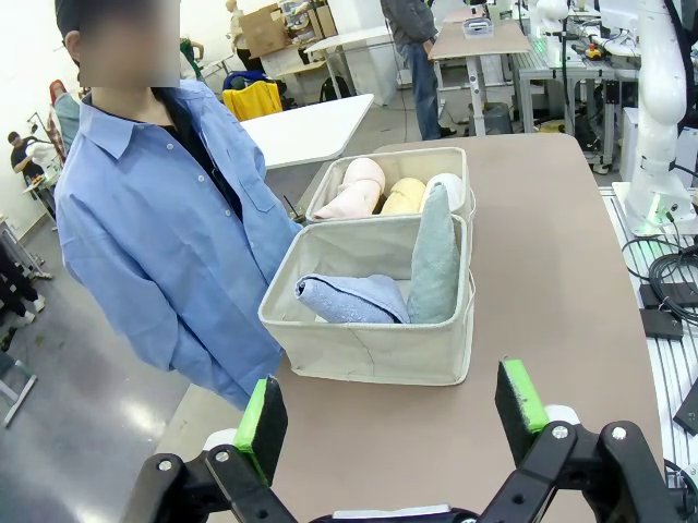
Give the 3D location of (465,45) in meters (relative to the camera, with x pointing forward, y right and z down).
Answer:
(2.096, 0.724, -1.361)

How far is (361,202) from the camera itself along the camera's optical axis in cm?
69.4

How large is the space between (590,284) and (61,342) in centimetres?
326.5

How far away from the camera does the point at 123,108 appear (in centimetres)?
51.9

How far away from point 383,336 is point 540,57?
2.432m

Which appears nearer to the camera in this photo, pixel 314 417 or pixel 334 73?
pixel 314 417

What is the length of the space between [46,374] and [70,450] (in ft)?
2.864

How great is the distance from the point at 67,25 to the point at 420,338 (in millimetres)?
624

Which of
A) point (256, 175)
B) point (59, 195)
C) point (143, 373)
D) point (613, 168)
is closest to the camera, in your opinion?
point (59, 195)

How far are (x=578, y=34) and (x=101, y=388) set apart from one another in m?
3.996

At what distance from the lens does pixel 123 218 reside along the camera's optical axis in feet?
1.824

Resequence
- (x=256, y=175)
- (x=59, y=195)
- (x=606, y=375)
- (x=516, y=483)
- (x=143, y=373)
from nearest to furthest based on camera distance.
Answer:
(x=516, y=483), (x=606, y=375), (x=59, y=195), (x=256, y=175), (x=143, y=373)

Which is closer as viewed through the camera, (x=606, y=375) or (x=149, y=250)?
(x=606, y=375)

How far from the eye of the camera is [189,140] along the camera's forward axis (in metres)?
0.668

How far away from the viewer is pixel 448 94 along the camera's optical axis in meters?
3.707

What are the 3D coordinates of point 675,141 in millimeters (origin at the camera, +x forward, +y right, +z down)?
(669, 780, -298)

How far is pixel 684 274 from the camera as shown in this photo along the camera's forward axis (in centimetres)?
66.6

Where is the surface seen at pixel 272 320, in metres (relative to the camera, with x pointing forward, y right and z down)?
(0.529, -0.102, 0.074)

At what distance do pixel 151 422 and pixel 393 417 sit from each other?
5.589 feet

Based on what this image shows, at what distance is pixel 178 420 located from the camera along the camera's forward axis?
1.693 m

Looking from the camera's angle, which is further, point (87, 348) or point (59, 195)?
point (87, 348)

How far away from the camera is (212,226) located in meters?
0.668

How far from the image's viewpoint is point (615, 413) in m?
0.418
